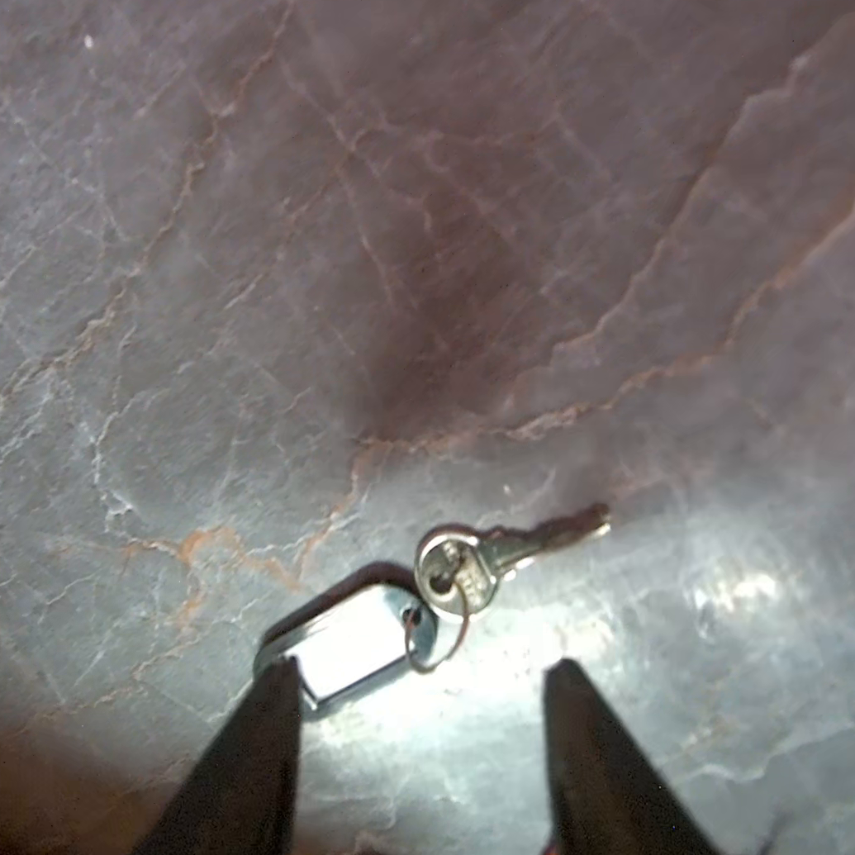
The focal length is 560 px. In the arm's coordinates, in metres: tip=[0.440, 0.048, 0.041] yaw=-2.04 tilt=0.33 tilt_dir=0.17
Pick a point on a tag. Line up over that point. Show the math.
Tag: pixel (350, 658)
Where the gripper would land: (442, 603)
Offset right in the picture: about -0.021 m
Offset up in the picture: about -0.014 m
Picture right, in the arm's axes = (cos(yaw), sin(yaw)) = (cos(-2.04), sin(-2.04)) = (-0.452, -0.892)
Picture up, in the arm's axes = (-sin(yaw), cos(yaw)) = (0.892, -0.452)
Move = offset right * picture right + offset up * picture up = -0.021 * (-0.452, -0.892) + (-0.014) * (0.892, -0.452) = (-0.003, 0.025) m
New position = tip + move = (0.440, 0.048) + (-0.003, 0.025) = (0.437, 0.073) m
Length of the move = sqrt((-0.003)^2 + 0.025^2) = 0.025 m
Lined up to begin with (within 0.02 m)? 0.025 >= 0.02, so no
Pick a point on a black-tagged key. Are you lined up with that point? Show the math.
Black-tagged key: pixel (438, 581)
Where the gripper would land: (442, 603)
Offset right in the picture: about -0.001 m
Offset up in the picture: about 0.005 m
Picture right, in the arm's axes = (cos(yaw), sin(yaw)) = (cos(-2.04), sin(-2.04)) = (-0.452, -0.892)
Picture up, in the arm's axes = (-sin(yaw), cos(yaw)) = (0.892, -0.452)
Move = offset right * picture right + offset up * picture up = -0.001 * (-0.452, -0.892) + 0.005 * (0.892, -0.452) = (0.005, -0.001) m
New position = tip + move = (0.440, 0.048) + (0.005, -0.001) = (0.445, 0.047) m
Length of the move = sqrt(0.005^2 + (-0.001)^2) = 0.005 m
Lined up (within 0.02 m)? 0.005 < 0.02, so yes
